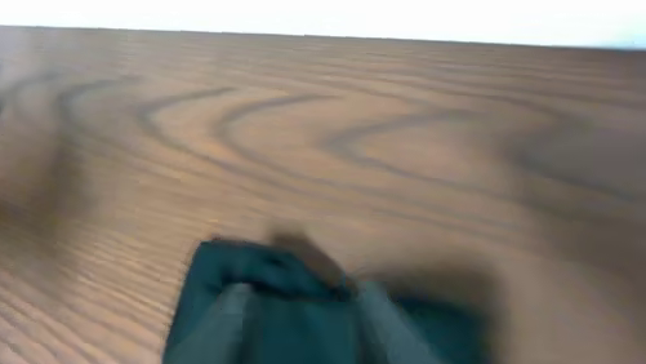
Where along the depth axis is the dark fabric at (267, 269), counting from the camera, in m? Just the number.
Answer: 0.300
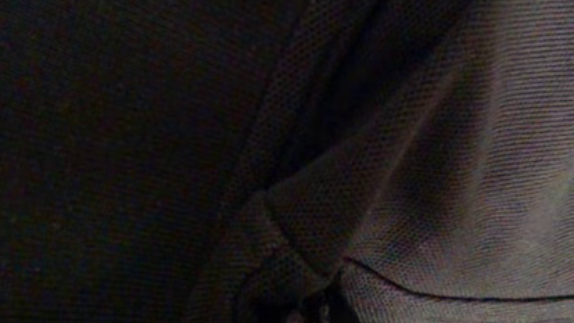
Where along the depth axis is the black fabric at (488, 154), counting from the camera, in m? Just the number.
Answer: 0.101
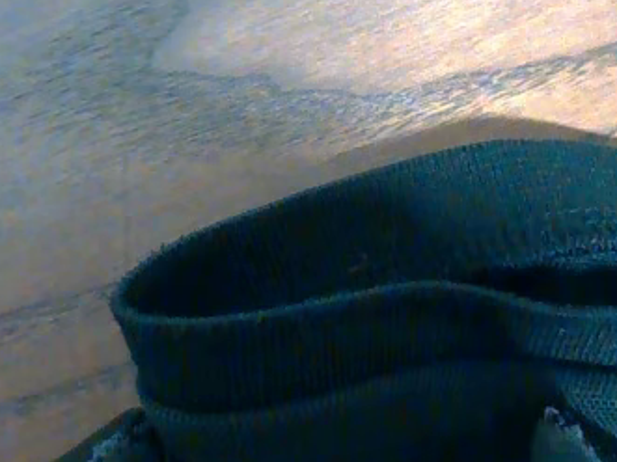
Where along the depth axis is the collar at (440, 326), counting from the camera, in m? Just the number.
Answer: 0.094
